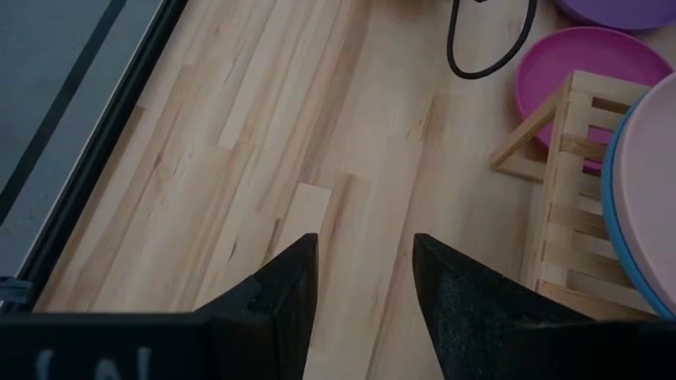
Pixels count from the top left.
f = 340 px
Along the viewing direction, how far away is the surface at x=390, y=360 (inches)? 14.2
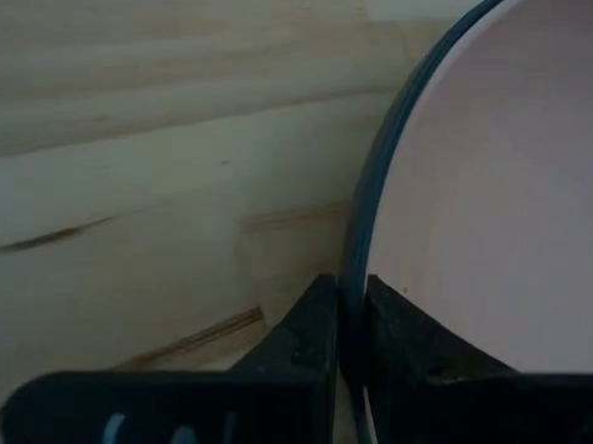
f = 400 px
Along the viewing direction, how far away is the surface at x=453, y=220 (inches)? 4.5
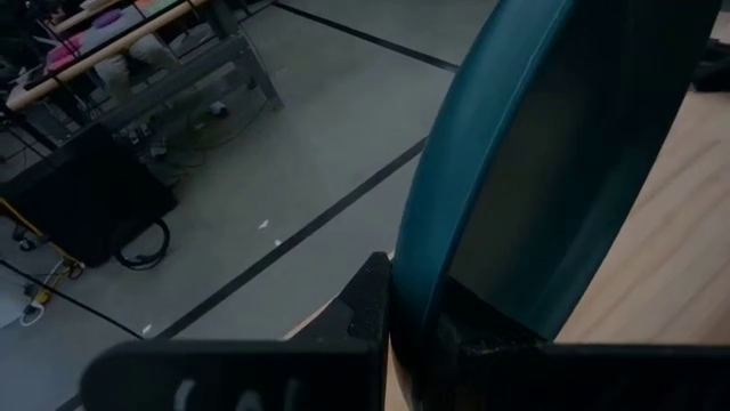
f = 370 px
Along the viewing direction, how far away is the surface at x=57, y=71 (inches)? 76.2
